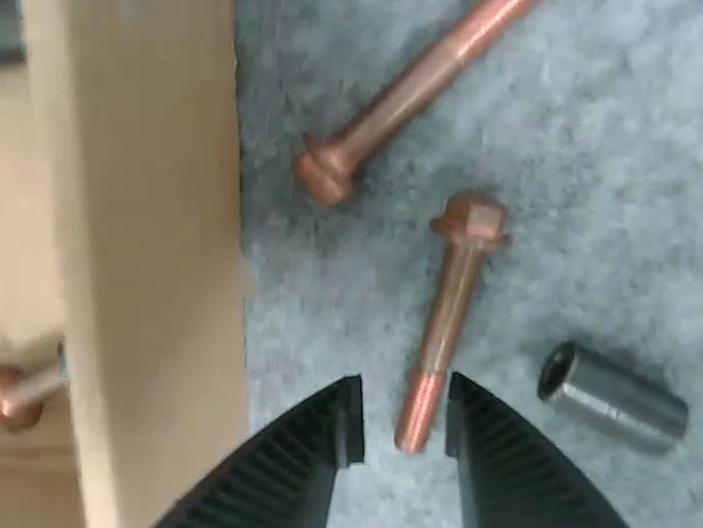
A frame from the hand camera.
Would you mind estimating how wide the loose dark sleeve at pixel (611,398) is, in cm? ~1.7 centimetres.
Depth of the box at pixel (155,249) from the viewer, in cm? ~11.3 centimetres.
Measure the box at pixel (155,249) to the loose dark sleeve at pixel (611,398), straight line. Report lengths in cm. ~11.2 centimetres.
